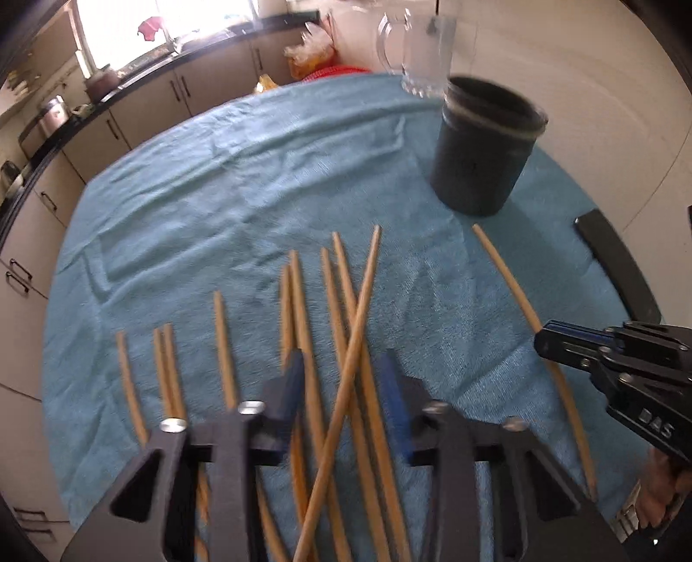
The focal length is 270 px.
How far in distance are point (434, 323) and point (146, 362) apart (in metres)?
0.203

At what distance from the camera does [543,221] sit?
202mm

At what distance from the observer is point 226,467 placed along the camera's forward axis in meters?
0.051

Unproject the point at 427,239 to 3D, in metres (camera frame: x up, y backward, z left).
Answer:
(0.036, -0.191, -0.063)

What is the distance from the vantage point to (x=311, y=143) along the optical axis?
25.7 cm

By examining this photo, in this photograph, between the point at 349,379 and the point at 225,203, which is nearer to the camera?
the point at 349,379

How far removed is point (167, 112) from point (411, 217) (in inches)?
53.94

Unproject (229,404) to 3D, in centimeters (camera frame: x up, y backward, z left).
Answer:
(-6.8, -13.5, 6.7)

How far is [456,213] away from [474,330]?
103 millimetres

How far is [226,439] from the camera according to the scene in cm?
6.2

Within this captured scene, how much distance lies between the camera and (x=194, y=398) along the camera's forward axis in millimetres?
140

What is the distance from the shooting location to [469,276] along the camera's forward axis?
6.92 inches

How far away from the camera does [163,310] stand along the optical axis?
169 mm

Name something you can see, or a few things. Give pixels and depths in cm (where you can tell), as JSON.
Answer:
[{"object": "clear glass mug", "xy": [415, 47]}, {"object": "others", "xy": [365, 294], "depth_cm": 16.8}]

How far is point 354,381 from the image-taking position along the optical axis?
0.465 feet

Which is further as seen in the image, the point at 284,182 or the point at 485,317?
the point at 284,182

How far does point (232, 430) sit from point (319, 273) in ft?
0.412

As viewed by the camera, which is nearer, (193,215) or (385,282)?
(385,282)
